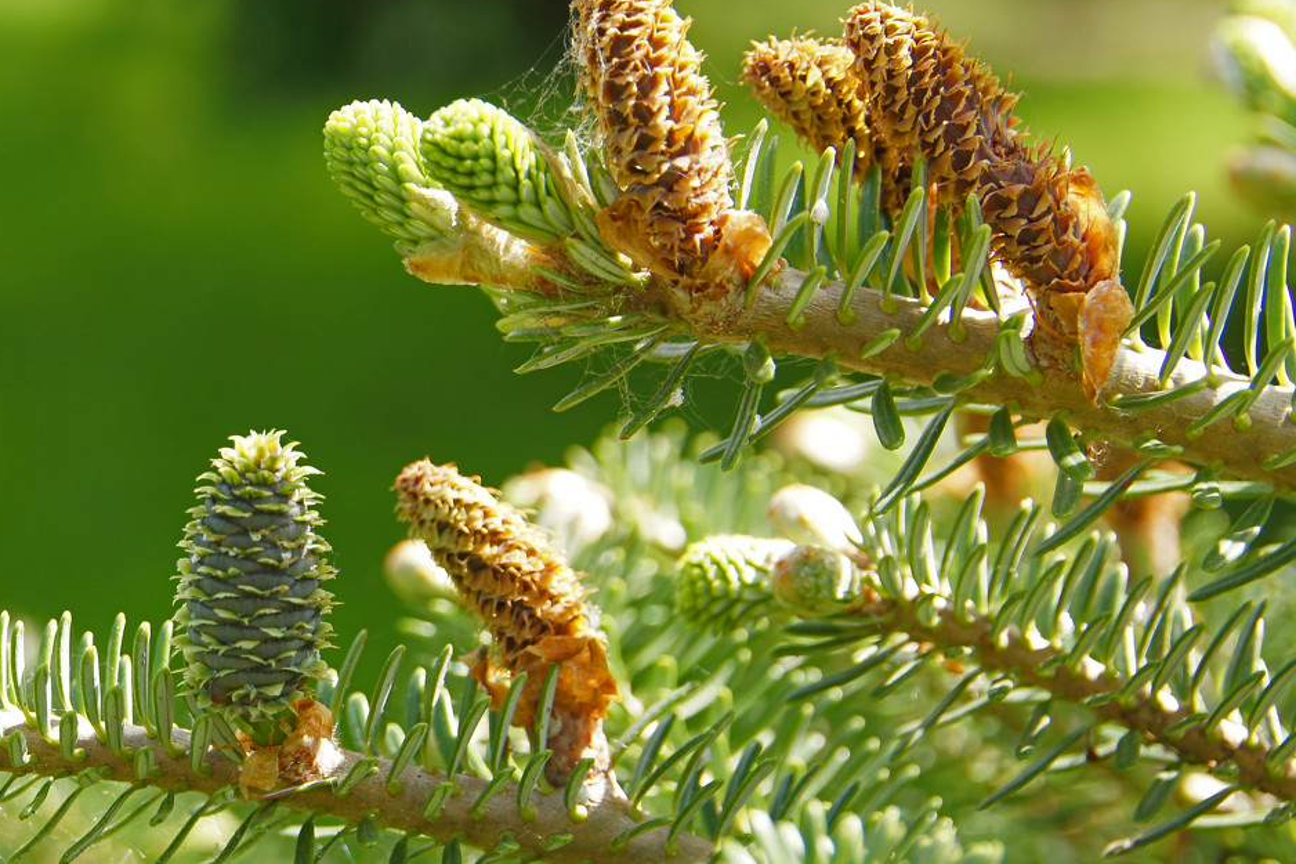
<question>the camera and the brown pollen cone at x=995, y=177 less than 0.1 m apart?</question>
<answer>No.</answer>
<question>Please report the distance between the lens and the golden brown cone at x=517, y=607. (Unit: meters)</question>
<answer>0.263 m.</answer>
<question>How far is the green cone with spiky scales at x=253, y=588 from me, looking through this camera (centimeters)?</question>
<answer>24.7 cm.</answer>
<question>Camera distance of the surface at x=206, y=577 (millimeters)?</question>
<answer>248 mm.</answer>
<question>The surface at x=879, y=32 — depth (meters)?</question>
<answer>0.245 m.</answer>
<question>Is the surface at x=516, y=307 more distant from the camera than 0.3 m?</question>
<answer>No.</answer>
